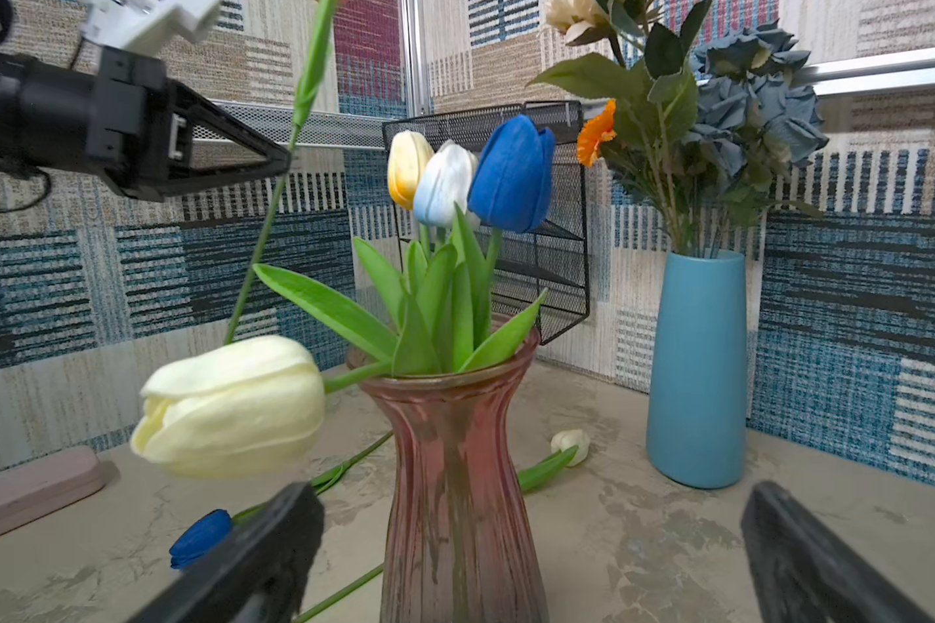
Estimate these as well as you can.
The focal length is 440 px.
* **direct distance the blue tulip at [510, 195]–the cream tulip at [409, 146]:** 11.6 cm
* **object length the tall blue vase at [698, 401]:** 21.2 cm
